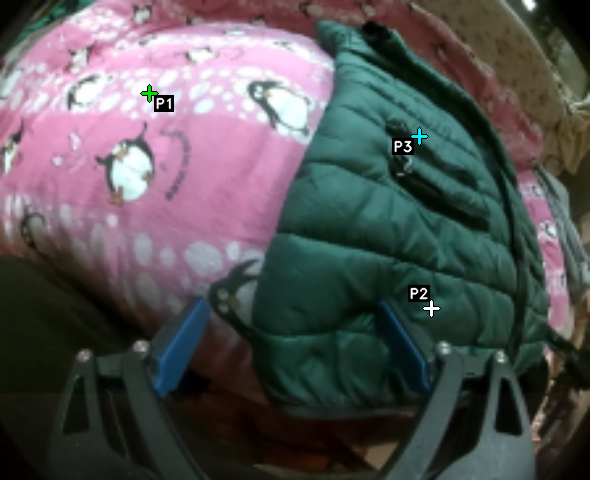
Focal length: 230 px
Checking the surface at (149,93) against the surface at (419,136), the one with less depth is the surface at (149,93).
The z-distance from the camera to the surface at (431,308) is 4.1 inches.
